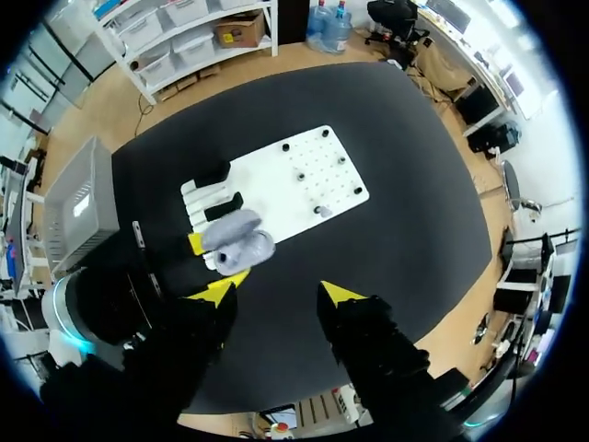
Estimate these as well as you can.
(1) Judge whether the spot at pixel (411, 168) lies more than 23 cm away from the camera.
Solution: Yes.
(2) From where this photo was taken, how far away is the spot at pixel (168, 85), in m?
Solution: 1.196 m.
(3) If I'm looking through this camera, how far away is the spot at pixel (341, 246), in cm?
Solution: 30.7 cm.
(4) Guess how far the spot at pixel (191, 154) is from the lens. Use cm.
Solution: 33.0 cm.
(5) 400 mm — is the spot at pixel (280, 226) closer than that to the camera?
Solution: Yes.
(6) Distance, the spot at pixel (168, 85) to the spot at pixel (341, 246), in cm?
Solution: 183.6 cm.
